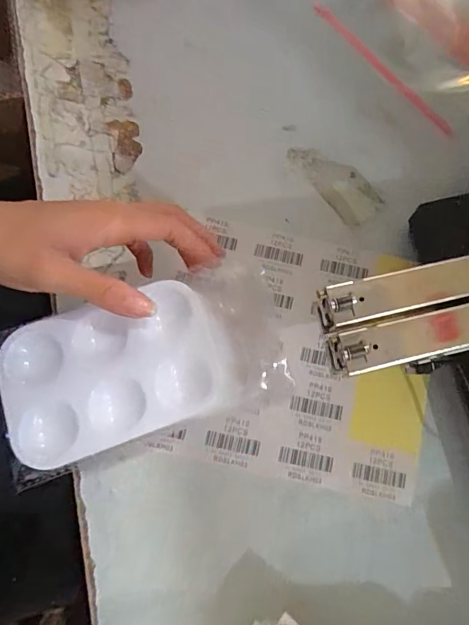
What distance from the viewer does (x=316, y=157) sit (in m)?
0.378

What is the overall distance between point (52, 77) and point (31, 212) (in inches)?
9.37

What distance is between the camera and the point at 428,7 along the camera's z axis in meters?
0.375

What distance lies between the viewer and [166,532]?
35.2 cm

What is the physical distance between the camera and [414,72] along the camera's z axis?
373 mm

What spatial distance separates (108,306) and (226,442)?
0.159 metres

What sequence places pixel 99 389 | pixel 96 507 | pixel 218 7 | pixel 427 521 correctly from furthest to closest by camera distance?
pixel 218 7, pixel 96 507, pixel 427 521, pixel 99 389

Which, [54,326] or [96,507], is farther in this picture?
[96,507]

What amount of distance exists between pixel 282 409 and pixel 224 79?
321 millimetres

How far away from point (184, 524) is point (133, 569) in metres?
0.046

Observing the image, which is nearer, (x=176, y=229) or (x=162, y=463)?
(x=176, y=229)

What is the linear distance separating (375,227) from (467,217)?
81mm

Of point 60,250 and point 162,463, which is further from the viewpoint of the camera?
point 162,463

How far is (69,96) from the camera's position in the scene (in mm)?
412

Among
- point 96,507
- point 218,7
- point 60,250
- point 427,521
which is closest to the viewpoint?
point 60,250

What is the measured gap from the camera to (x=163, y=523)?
35.3 centimetres

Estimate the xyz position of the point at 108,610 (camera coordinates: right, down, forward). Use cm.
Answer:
(-8.2, 21.0, 35.0)

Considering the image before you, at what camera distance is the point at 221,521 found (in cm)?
34.7

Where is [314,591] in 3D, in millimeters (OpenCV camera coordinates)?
(65, 202, 327)

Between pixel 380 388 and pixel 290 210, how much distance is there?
0.575ft

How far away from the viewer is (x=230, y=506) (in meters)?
0.348

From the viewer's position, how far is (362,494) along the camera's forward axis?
13.21 inches

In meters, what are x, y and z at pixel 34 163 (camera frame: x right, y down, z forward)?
(-0.176, -0.141, 0.413)
